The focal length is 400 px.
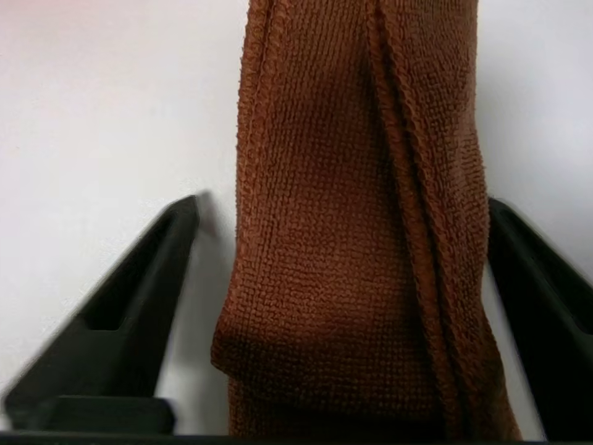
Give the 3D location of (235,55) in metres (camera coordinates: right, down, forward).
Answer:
(-0.025, -0.068, 0.165)

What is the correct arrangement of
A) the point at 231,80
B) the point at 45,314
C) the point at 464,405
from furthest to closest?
the point at 231,80
the point at 45,314
the point at 464,405

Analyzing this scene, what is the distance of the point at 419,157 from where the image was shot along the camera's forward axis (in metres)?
0.086

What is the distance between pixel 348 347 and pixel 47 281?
0.361 feet

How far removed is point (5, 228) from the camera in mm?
140

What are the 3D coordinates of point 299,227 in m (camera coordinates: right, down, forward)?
(0.001, 0.001, 0.091)

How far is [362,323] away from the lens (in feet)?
0.285

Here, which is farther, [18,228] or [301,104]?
[18,228]

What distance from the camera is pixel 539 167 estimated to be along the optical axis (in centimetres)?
16.6

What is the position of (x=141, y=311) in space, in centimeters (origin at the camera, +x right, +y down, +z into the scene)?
(-3.4, 2.0, 8.8)

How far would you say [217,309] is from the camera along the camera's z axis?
142mm

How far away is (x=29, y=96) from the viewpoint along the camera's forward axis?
151 mm

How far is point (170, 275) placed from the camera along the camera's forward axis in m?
0.108

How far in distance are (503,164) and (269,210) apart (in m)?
0.118

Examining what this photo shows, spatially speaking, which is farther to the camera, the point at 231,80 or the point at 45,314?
the point at 231,80

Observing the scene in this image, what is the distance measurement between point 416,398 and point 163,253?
2.80 inches

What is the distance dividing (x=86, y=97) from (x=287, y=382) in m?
0.131

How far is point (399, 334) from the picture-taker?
8.7cm

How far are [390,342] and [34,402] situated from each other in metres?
0.067

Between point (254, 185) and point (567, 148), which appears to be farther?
point (567, 148)

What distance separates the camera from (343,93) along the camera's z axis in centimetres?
9.2

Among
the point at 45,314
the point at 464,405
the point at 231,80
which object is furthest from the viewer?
the point at 231,80

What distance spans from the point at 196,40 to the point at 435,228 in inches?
5.09
